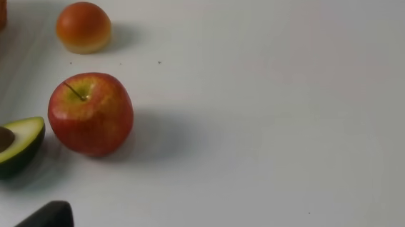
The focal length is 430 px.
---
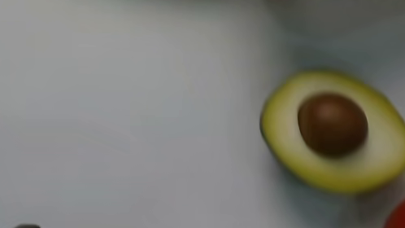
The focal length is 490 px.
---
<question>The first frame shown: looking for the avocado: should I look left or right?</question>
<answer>Left.</answer>
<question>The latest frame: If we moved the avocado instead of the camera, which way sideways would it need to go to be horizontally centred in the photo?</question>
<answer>Left.</answer>
